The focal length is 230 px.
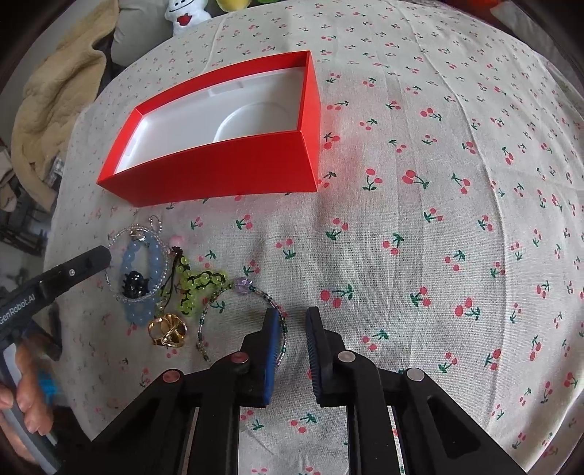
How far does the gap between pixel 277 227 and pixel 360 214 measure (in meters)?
0.050

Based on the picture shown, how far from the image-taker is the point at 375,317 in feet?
0.357

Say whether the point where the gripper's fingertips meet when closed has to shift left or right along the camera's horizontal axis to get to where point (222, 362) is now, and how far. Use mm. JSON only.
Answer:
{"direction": "left", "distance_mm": 26}

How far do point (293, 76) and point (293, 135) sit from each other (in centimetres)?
7.8

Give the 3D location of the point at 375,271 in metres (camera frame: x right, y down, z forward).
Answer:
(0.044, 0.008, 0.114)

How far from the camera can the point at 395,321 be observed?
0.347 ft

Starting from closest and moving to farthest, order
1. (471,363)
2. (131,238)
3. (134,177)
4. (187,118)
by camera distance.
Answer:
(471,363) → (134,177) → (187,118) → (131,238)

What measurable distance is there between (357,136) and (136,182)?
0.166m

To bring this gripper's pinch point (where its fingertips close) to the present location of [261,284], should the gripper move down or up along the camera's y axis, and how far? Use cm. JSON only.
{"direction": "up", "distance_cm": 2.1}

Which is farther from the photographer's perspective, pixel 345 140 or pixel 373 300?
pixel 345 140

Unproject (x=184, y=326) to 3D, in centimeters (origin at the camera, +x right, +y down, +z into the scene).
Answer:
(-7.4, 4.7, 13.5)

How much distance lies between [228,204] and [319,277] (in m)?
0.080

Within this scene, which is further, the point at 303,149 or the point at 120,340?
the point at 120,340

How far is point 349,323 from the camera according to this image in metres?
0.112

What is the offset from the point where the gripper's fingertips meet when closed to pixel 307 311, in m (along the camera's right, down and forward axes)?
(0.006, -0.009, -0.019)

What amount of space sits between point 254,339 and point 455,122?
0.683ft

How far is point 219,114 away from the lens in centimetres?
13.5

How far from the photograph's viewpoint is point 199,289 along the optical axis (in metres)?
0.139

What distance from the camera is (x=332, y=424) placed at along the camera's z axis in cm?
9.3

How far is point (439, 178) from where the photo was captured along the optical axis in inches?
4.61

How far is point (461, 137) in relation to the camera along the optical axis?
0.391ft

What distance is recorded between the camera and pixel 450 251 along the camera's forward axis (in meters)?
0.105

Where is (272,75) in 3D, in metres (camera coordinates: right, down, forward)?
(-0.015, -0.133, 0.124)

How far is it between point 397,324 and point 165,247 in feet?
0.552

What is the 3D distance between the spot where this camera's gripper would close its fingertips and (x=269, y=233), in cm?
5.3

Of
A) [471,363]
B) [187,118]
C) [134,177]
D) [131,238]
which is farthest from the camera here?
[131,238]

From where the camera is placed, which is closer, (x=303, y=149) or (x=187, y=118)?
(x=303, y=149)
